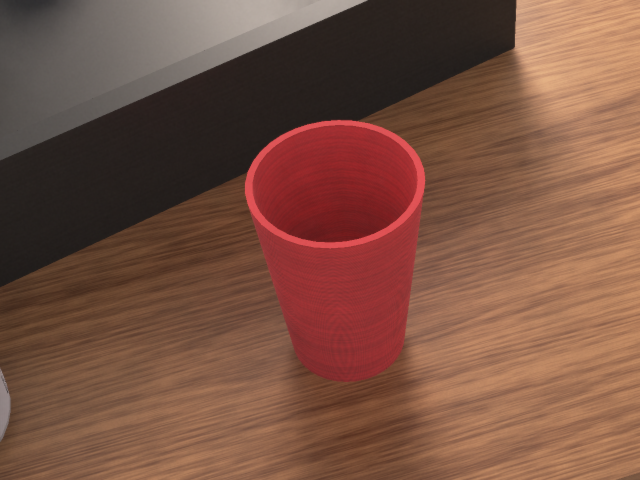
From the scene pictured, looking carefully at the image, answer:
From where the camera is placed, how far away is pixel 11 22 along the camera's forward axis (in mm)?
819

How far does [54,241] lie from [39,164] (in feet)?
0.164

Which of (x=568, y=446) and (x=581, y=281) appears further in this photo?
(x=581, y=281)

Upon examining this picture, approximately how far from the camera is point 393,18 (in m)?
0.711

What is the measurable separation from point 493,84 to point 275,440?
0.826 ft

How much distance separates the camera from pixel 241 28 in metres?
0.800

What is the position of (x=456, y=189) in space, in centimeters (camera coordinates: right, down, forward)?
(6.8, -2.5, 70.6)

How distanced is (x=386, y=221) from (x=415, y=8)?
0.147m

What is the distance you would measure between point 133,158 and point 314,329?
140mm

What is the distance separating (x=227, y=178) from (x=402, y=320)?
0.149 meters

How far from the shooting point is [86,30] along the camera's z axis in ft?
2.654

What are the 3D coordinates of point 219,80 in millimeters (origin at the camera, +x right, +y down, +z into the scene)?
(-48, -76, 674)

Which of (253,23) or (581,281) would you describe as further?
(253,23)

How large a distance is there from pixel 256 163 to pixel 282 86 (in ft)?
0.410

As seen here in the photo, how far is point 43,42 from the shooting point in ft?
2.639

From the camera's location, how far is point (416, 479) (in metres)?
0.592

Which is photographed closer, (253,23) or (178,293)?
(178,293)

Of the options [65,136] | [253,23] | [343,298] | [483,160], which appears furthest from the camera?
[253,23]

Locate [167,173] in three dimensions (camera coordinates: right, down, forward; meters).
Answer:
(-0.075, -0.033, 0.695)

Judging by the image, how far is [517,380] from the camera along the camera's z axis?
623mm

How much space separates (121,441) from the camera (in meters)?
0.616

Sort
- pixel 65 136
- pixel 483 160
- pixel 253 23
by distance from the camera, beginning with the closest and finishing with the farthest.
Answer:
pixel 65 136
pixel 483 160
pixel 253 23

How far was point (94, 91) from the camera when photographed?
0.772m
